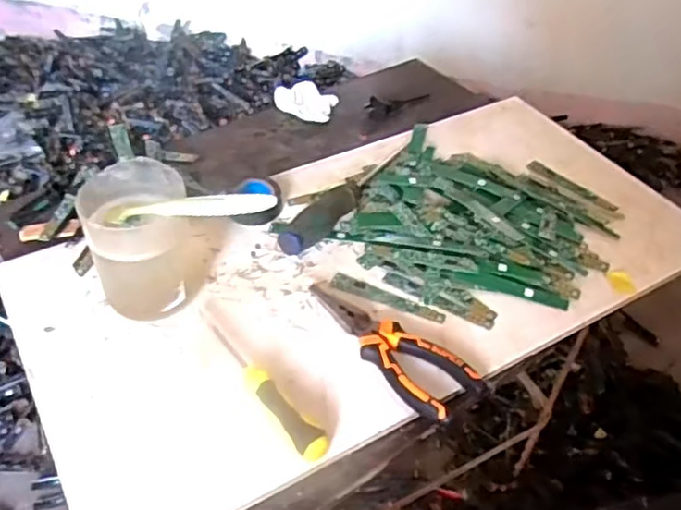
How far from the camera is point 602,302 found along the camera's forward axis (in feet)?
1.800

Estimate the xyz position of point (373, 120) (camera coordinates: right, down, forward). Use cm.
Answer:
(3.7, -15.0, 73.1)

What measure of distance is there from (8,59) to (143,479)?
1347 mm

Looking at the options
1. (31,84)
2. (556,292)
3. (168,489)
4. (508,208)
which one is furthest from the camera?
(31,84)

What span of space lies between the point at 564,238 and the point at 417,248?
13.6 centimetres

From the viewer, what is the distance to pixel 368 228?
58.6cm

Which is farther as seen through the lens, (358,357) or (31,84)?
(31,84)

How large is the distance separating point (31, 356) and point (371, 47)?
109.6cm

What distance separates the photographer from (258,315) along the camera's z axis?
52.0 cm

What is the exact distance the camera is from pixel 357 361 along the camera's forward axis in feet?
1.590

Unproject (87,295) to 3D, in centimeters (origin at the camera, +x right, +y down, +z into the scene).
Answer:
(-20.2, 3.2, 52.3)

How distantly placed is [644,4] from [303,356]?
111.7 cm

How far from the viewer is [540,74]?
54.91 inches

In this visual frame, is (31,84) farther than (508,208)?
Yes

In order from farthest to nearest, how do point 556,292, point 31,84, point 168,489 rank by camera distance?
point 31,84 → point 556,292 → point 168,489

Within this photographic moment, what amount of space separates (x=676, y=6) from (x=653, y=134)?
0.242 m

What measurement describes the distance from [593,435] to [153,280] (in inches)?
25.76

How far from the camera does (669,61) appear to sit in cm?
130.7

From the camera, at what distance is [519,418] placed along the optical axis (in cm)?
89.4

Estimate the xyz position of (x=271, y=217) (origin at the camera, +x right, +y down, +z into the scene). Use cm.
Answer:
(-6.3, -3.4, 59.9)

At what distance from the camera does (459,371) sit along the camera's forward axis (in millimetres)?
479

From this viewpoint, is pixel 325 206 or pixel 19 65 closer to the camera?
pixel 325 206

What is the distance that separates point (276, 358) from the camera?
1.603 ft
